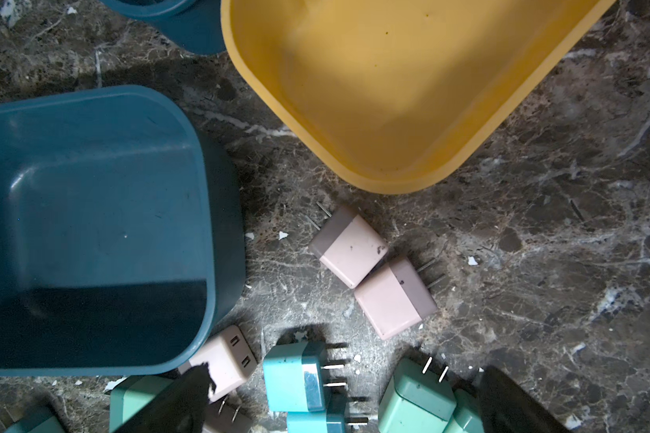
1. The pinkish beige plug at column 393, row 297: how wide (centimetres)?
Roughly 4.5 cm.
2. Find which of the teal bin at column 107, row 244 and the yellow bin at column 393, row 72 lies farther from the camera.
The more distant is the teal bin.
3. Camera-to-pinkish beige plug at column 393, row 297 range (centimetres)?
18.3 cm from the camera.
